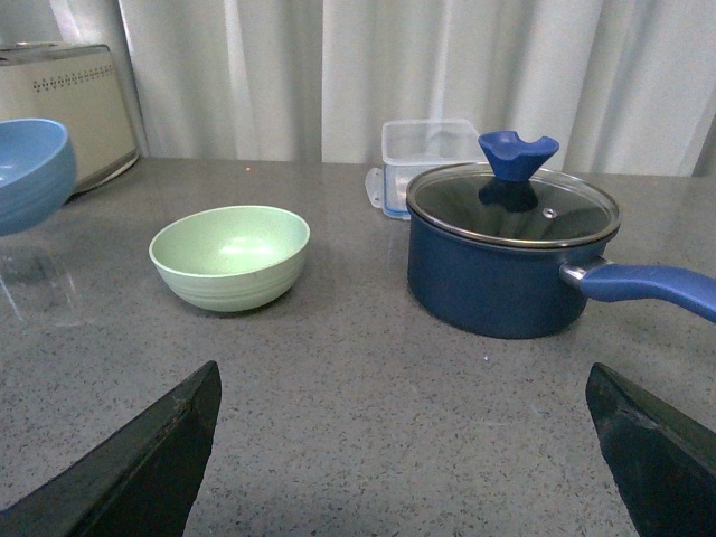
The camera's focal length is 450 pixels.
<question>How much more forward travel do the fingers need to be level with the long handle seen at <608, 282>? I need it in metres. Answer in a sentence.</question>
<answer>Depth-wise, along the approach, the long handle seen at <608, 282> lies in front of the fingers by 0.162 meters.</answer>
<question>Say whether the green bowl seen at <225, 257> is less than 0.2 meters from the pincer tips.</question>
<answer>no</answer>
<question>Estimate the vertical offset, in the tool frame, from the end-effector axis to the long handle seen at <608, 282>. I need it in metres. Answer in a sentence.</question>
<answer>For the arm to point straight at the long handle seen at <608, 282>, its up/down shift in gripper coordinates is 0.073 meters down.</answer>
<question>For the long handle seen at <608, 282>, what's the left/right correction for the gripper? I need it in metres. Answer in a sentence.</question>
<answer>The left-right offset of the long handle seen at <608, 282> with respect to the end effector is 0.147 meters to the right.</answer>
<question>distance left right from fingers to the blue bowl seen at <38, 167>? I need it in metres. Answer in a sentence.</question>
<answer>Measured sideways from the fingers, the position of the blue bowl seen at <38, 167> is 0.255 meters to the left.</answer>
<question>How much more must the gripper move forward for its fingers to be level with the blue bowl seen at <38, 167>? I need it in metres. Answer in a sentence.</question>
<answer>The remaining forward travel before the fingers are even with the blue bowl seen at <38, 167> is 0.258 meters.</answer>
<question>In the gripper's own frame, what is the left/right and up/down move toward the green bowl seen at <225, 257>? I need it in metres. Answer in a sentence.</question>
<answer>To line the gripper up with the green bowl seen at <225, 257> in its own frame, it should move 0.137 meters to the left and 0.132 meters down.</answer>
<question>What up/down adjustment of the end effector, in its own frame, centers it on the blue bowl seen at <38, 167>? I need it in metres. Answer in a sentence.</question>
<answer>The TCP, moving up or down in the gripper frame to center on the blue bowl seen at <38, 167>, needs to go 0.029 meters down.</answer>
